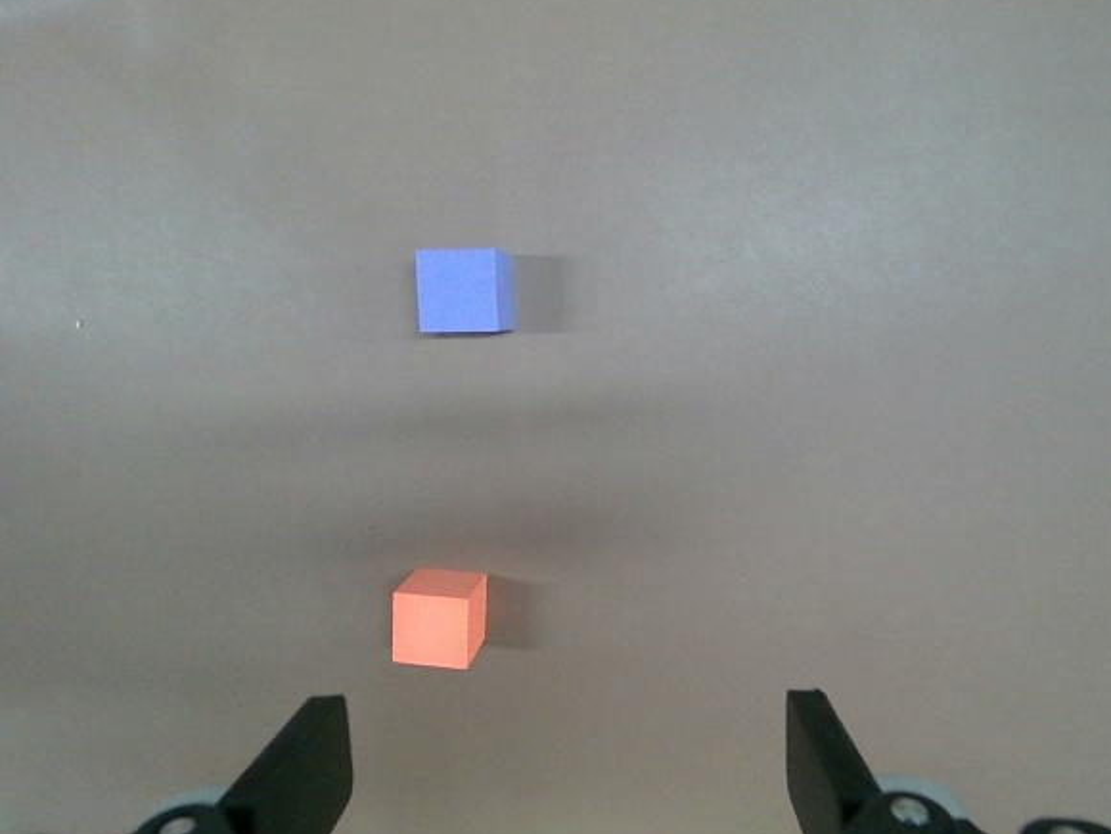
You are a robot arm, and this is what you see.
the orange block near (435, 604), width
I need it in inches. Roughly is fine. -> Maybe 3 in.
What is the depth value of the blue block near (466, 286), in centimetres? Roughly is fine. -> Maybe 54 cm.
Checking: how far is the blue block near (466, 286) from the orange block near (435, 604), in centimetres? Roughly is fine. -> approx 25 cm
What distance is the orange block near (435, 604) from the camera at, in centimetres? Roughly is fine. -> About 59 cm from the camera.
